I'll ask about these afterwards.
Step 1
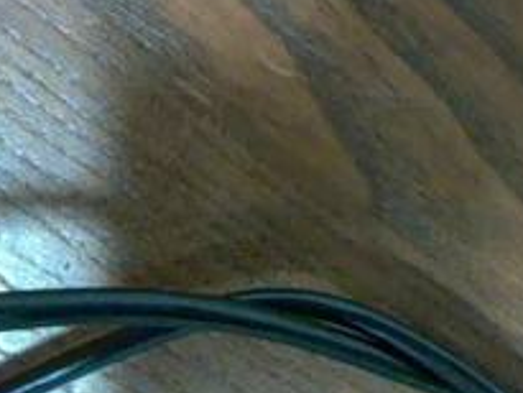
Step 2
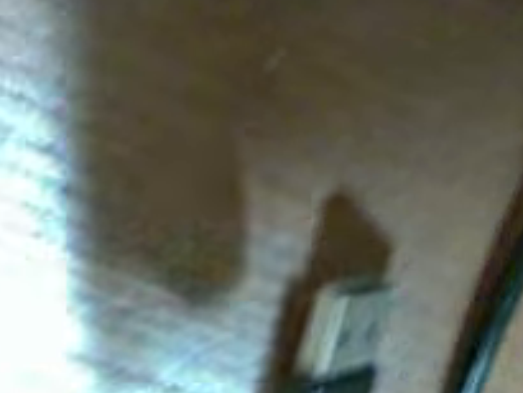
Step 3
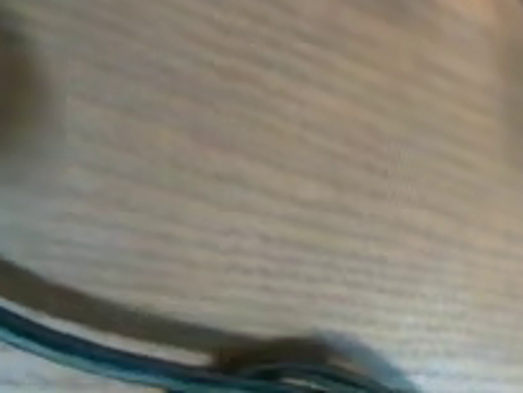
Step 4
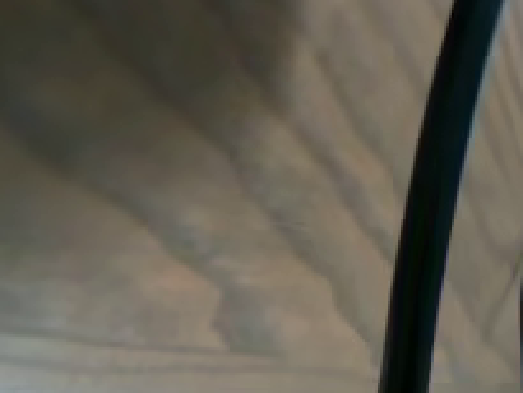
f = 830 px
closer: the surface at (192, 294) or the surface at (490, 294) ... The surface at (192, 294)
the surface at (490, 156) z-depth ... 22.6 cm
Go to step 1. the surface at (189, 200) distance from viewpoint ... 12.8 cm
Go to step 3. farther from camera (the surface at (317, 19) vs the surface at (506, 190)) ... The surface at (506, 190)
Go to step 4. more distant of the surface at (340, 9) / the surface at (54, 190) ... The surface at (340, 9)
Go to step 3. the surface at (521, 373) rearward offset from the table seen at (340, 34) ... 7.8 cm
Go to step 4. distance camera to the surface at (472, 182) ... 22.6 cm
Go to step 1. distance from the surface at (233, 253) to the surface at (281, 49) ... 3.2 cm
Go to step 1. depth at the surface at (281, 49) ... 12.6 cm
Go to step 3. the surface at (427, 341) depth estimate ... 19.3 cm
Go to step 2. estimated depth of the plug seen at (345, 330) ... 11.8 cm
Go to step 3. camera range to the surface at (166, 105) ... 13.4 cm
